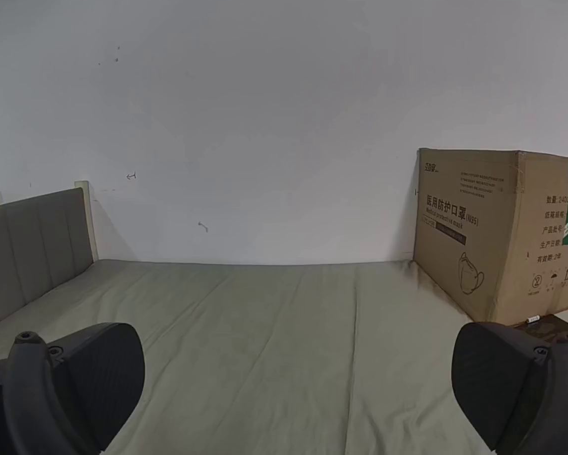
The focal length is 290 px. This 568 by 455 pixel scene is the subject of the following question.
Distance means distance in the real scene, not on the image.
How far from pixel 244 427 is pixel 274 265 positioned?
2.573ft

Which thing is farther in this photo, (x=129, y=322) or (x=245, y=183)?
(x=245, y=183)

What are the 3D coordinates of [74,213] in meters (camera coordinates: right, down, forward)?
(-0.925, -0.034, 1.043)

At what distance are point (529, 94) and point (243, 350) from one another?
1.666 m

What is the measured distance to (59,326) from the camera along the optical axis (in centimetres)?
65.5

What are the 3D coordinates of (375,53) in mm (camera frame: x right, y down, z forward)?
(377, -709, 987)

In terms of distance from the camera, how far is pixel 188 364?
1.955 feet

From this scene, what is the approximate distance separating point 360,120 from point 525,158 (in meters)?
0.680

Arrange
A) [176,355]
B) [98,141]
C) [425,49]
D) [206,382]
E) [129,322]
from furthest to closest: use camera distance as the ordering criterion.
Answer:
[98,141] → [425,49] → [129,322] → [176,355] → [206,382]

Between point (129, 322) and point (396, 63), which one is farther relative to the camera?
point (396, 63)

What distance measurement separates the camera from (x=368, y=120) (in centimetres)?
106.5

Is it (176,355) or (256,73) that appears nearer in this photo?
(176,355)

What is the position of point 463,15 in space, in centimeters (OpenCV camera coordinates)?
(84.3, -96.3, 89.3)

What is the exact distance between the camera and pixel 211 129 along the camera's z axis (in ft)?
3.557

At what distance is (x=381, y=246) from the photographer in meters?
1.199

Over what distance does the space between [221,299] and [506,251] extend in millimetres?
847

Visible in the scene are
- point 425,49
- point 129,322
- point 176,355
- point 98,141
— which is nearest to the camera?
point 176,355

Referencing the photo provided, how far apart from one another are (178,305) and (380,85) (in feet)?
3.673

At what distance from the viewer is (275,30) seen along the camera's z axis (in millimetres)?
975

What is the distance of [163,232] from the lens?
3.922 feet

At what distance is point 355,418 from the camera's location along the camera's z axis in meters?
0.445

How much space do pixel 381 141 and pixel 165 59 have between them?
3.240ft

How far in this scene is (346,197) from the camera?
1148mm
